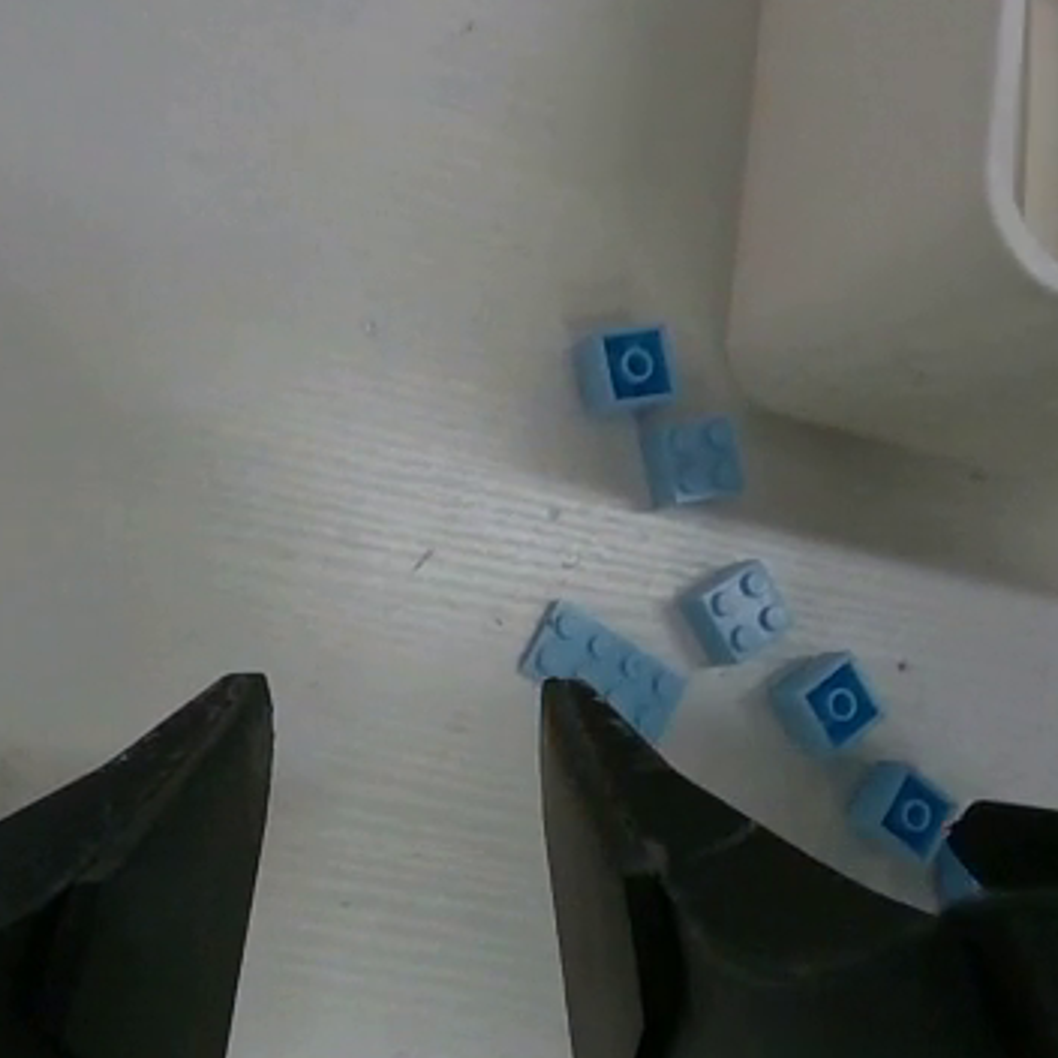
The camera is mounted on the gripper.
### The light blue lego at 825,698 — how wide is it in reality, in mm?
19

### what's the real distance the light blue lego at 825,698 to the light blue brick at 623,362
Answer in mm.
78

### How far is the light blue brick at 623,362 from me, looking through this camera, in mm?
229

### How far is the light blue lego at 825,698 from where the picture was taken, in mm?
236

